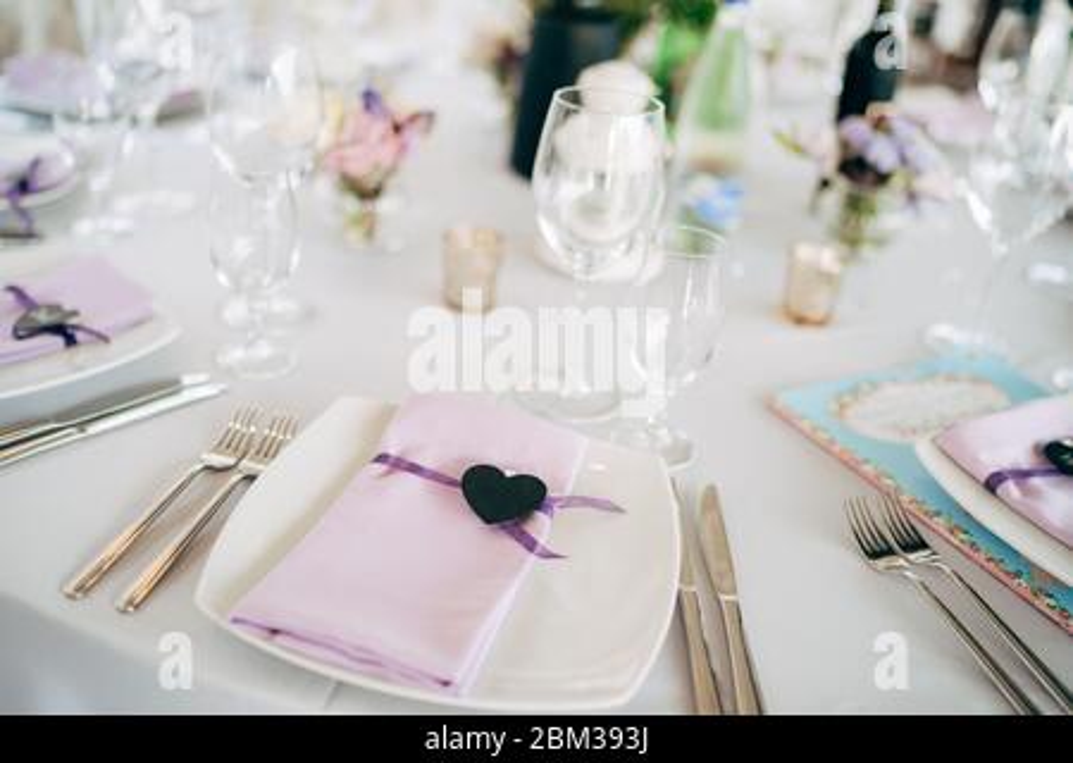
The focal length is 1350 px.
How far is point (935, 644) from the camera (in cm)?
79.9
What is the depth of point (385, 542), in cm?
78.7
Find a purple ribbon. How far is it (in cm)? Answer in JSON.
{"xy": [506, 525], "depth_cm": 81.1}
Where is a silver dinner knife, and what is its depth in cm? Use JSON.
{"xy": [728, 602], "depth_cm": 80.2}
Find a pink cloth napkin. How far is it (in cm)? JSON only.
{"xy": [413, 551], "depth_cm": 78.5}
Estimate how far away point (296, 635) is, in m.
0.73
